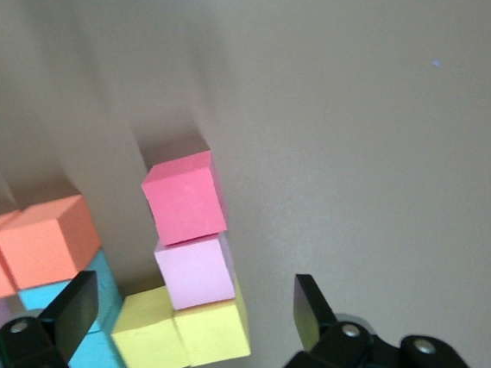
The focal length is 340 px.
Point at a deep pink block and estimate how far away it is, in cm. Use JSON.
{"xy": [183, 191], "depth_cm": 27.9}
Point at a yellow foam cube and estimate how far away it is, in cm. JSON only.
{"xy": [144, 333], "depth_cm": 31.6}
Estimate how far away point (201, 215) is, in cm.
28.4
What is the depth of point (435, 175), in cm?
33.5
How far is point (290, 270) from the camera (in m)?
0.365
